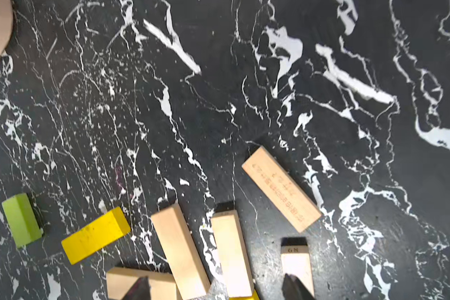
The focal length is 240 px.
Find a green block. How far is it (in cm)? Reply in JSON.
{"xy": [21, 219], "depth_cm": 30.9}
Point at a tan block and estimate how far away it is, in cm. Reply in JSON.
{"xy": [263, 169], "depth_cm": 21.3}
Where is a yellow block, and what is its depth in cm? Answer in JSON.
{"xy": [109, 227], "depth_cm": 26.8}
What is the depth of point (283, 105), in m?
0.217
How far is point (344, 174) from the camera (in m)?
0.208
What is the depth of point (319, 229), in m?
0.218
